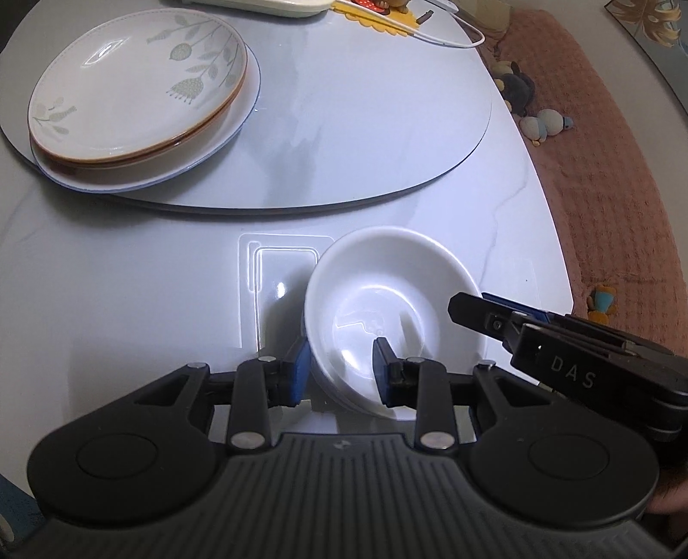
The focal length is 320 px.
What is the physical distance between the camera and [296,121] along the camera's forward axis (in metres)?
0.271

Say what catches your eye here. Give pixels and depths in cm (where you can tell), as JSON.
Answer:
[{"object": "wider blue-rimmed plate", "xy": [179, 168], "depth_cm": 18.5}, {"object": "clear plastic tray", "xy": [280, 293]}, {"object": "round turntable", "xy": [344, 128], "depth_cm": 28.9}, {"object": "marble table", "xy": [128, 275], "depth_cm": 20.6}, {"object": "pink textured cover", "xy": [610, 171], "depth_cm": 98.6}]

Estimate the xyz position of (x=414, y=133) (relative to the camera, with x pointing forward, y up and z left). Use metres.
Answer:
(0.324, 0.149, -0.078)

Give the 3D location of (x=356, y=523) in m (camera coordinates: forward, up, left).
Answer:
(0.039, -0.040, -0.002)

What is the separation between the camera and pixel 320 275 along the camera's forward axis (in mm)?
172

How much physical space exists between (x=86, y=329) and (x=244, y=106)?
207 mm

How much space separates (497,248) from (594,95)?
1.458m

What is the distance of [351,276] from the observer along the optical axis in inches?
7.79

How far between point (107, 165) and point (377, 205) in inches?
9.19

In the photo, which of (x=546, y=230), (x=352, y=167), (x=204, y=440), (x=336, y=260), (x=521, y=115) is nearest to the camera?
(x=204, y=440)

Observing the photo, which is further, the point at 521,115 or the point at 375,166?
the point at 521,115

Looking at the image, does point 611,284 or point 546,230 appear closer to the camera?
point 546,230

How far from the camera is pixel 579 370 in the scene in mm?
94

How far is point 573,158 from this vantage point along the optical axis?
3.660 ft

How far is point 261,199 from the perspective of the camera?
0.241 metres

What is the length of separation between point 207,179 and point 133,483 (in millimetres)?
227

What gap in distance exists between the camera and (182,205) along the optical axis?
0.217 meters

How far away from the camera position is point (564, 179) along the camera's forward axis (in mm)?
1151
